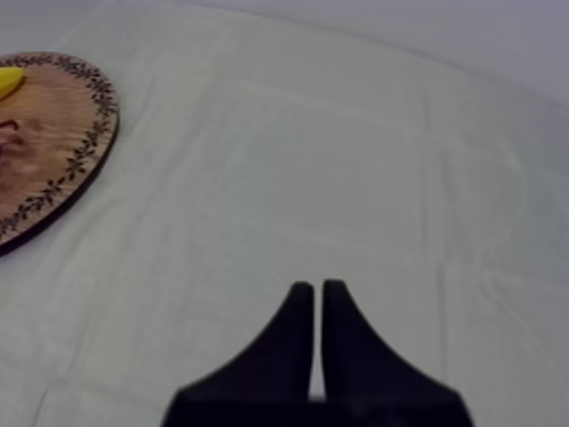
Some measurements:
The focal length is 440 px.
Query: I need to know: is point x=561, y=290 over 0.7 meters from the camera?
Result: No
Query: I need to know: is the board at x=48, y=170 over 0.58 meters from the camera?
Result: No
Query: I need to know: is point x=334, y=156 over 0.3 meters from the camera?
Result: Yes
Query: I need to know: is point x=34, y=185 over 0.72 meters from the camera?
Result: No
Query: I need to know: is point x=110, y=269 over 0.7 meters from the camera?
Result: No
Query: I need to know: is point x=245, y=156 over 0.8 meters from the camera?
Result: No
